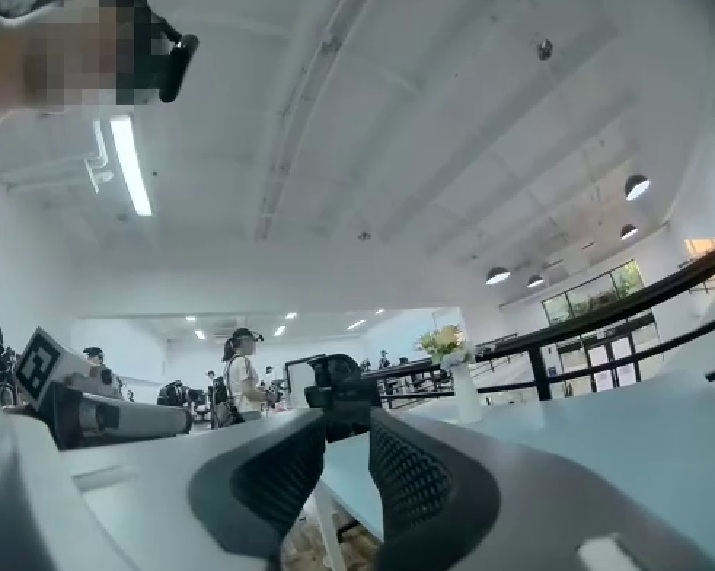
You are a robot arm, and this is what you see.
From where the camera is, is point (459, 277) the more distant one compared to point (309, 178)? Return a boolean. true
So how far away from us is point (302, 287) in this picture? approx. 11.9 ft
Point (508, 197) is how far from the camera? approx. 12.2 ft
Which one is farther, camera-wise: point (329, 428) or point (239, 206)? point (239, 206)
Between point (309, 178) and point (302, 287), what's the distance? approx. 5.6 ft
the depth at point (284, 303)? approx. 11.1 ft
